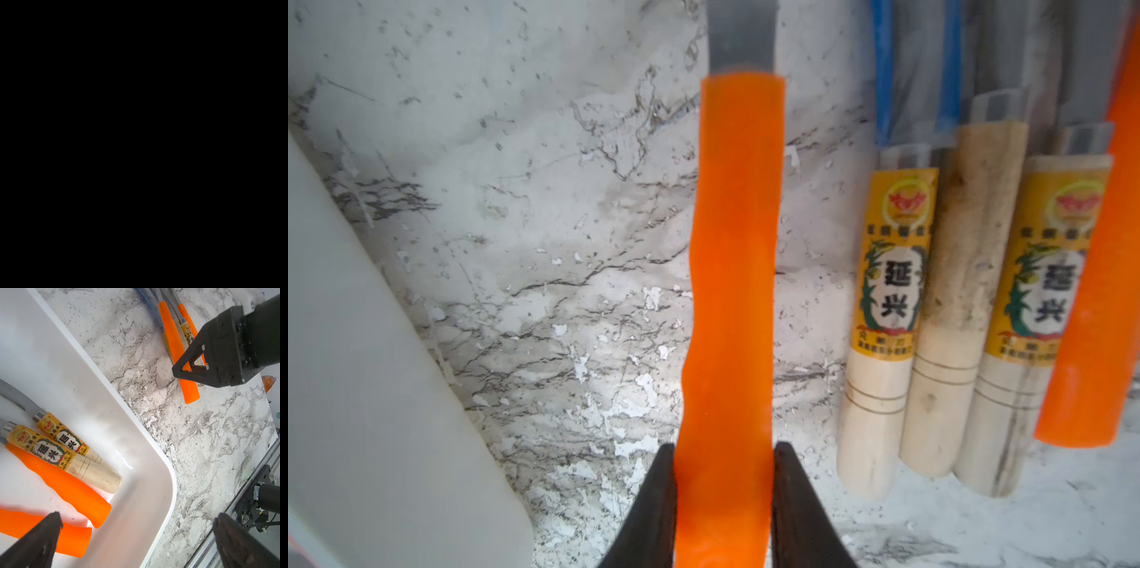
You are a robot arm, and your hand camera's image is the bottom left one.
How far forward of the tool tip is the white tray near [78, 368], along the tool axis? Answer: Around 11.8 centimeters to go.
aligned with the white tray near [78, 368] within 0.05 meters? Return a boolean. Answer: false
